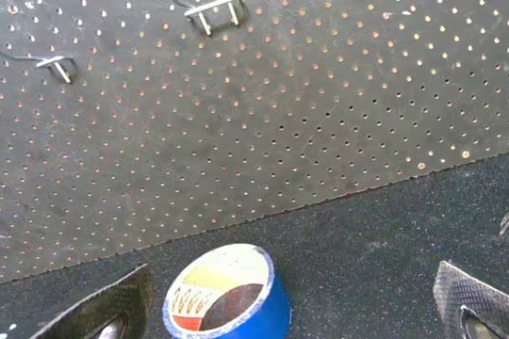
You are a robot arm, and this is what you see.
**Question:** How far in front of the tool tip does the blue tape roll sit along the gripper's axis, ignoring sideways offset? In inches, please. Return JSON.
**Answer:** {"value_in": 2.7}

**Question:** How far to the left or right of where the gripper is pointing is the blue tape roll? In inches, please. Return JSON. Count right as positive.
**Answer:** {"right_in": -0.9}

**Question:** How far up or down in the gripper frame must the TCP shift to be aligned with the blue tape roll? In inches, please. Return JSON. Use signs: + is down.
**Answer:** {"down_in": 4.9}

